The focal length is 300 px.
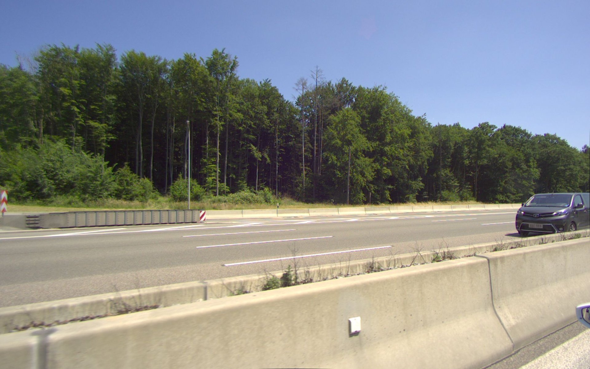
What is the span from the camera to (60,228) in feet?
55.7

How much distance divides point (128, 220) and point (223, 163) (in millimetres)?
46709

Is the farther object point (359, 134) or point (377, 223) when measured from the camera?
point (359, 134)

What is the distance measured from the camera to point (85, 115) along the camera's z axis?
61.9m

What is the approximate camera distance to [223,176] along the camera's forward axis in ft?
213

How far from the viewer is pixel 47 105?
58.2 meters

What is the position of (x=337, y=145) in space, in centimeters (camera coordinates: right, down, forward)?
(794, -772, 5965)

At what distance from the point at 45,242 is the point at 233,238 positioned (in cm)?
720

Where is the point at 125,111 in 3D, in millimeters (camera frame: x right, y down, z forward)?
(-38002, -15953, 66871)

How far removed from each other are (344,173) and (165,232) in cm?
4376

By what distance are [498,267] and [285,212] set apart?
2821 centimetres

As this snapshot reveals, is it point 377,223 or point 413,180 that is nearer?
point 377,223

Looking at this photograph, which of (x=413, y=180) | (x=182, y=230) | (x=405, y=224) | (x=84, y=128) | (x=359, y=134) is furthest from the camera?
(x=413, y=180)

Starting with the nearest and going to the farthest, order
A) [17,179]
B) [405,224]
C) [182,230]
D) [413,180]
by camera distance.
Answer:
[182,230] → [405,224] → [17,179] → [413,180]

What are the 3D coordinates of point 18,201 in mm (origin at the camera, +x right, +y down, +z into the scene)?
(-31923, 1669, 34713)

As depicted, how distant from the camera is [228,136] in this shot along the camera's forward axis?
66452 mm

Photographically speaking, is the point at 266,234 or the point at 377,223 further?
the point at 377,223

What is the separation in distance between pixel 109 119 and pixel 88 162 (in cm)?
2025

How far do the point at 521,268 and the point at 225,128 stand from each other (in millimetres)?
65763

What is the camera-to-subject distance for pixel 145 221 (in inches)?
774

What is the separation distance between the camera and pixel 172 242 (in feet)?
37.0

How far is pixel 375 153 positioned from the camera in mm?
64941

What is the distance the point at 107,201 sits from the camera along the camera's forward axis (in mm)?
37403
